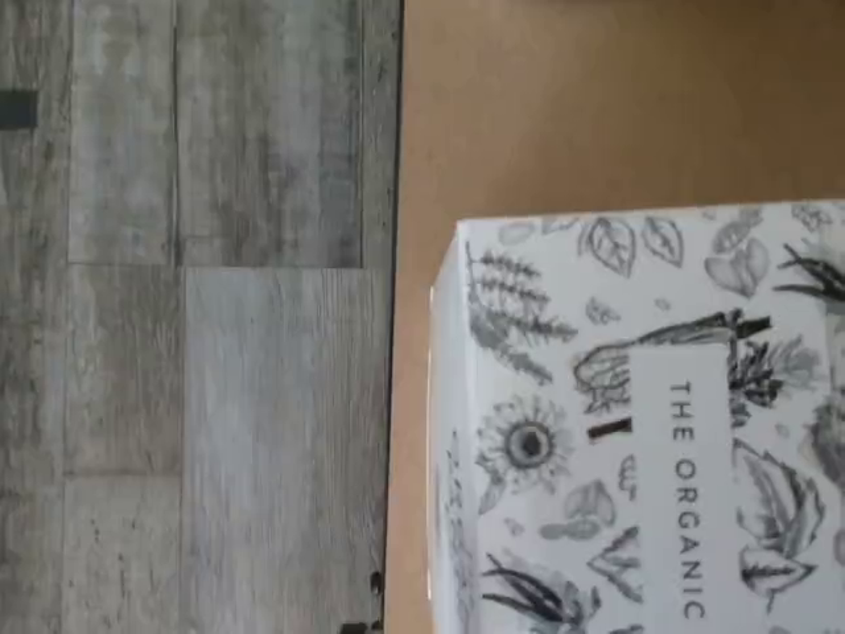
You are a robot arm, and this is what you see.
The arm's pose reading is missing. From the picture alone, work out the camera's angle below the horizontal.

89 deg

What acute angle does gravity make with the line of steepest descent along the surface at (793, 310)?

85 deg

